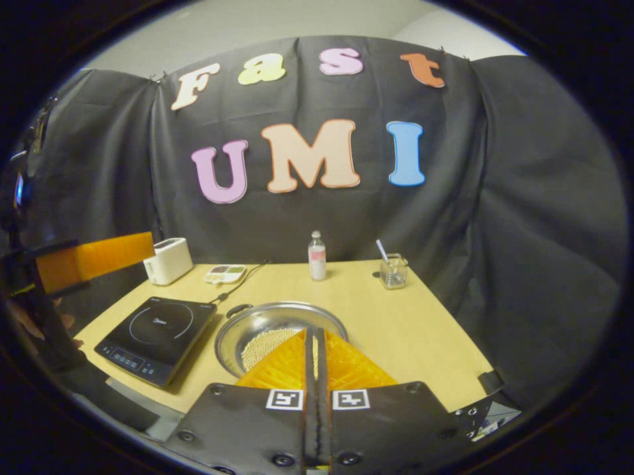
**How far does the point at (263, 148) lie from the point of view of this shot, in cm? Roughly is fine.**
It's about 81 centimeters away.

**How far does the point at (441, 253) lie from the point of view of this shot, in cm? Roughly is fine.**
It's about 89 centimeters away.

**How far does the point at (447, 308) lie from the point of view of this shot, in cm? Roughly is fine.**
It's about 91 centimeters away.

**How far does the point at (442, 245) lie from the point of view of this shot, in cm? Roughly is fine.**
It's about 88 centimeters away.

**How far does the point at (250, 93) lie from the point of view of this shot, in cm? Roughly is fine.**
It's about 72 centimeters away.

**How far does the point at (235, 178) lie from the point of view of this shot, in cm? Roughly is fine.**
It's about 84 centimeters away.

